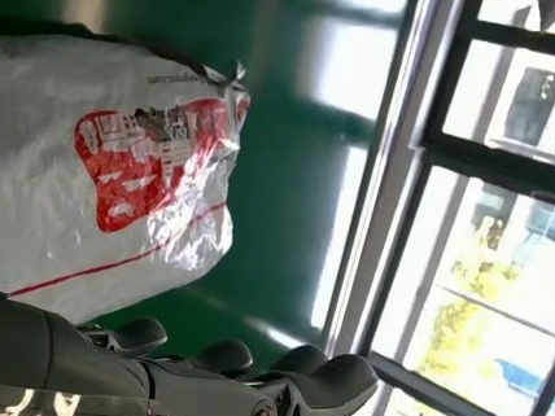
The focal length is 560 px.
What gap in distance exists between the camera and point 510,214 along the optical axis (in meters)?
3.066

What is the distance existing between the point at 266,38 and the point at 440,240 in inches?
117.24

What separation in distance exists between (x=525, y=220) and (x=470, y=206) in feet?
0.941

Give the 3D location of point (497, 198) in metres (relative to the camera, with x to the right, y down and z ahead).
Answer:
(1.166, -0.048, 3.095)

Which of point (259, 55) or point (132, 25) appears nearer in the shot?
point (132, 25)

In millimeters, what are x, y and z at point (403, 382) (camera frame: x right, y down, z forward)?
(746, 1046, 3395)

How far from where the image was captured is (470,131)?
10.425 feet

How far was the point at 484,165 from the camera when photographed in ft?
9.982

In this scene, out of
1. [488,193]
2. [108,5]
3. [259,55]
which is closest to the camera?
[108,5]

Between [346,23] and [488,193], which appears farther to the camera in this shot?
[488,193]

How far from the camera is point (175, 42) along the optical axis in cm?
37.7

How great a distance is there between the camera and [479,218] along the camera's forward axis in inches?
124.05

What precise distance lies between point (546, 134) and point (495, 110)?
10.89 inches

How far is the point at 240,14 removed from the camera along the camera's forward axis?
426 millimetres

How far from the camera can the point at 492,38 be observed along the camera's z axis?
9.978ft

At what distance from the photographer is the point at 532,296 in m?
3.052

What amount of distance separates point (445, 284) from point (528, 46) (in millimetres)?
1339
